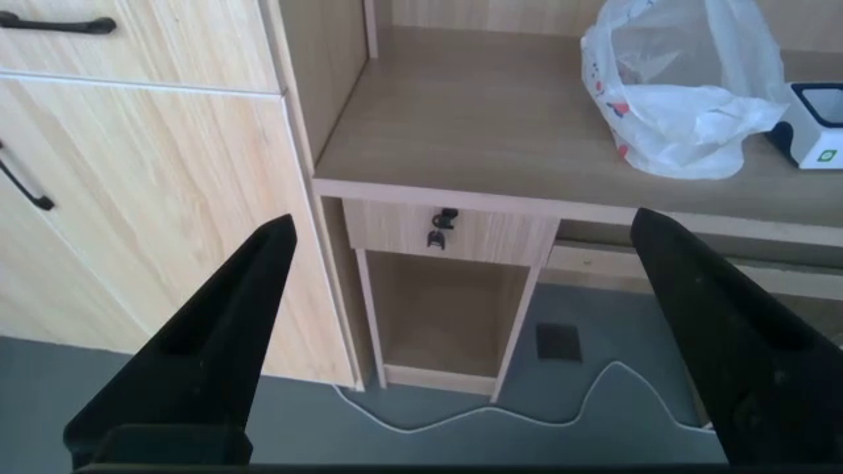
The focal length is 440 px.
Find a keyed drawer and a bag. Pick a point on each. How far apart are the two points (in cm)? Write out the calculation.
Keyed drawer: pixel (495, 237), depth ≈ 58.2 cm
Bag: pixel (682, 70), depth ≈ 60.3 cm
Difference across the image ≈ 35.1 cm
Depth difference = 60.3 - 58.2 = 2.1 cm
Straight-line distance = √(difference across the image² + depth difference²) = √(35.1² + 2.1²) = 35.2 cm
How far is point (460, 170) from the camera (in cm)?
54.2
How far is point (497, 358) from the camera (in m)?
0.951
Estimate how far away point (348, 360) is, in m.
0.865
